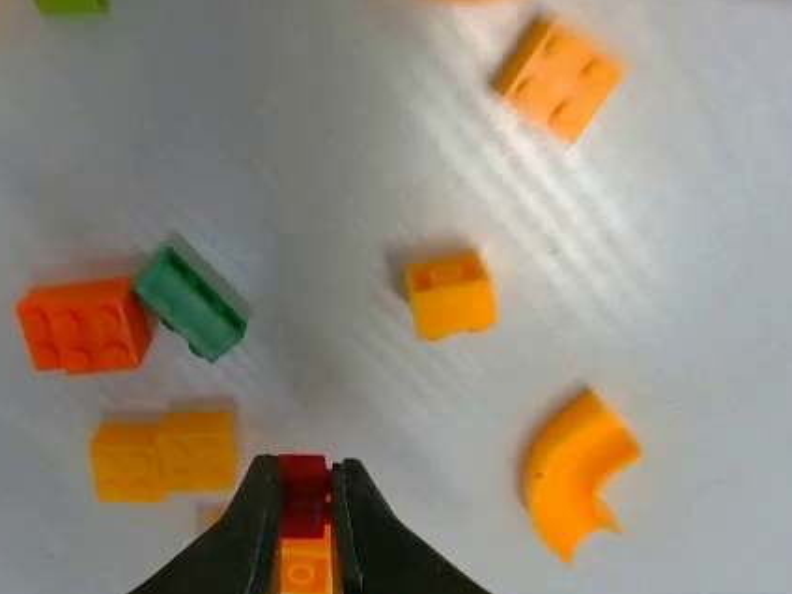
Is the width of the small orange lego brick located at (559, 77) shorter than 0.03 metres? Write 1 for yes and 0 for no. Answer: 1
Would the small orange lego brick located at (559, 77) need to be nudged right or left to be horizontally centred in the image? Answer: Left
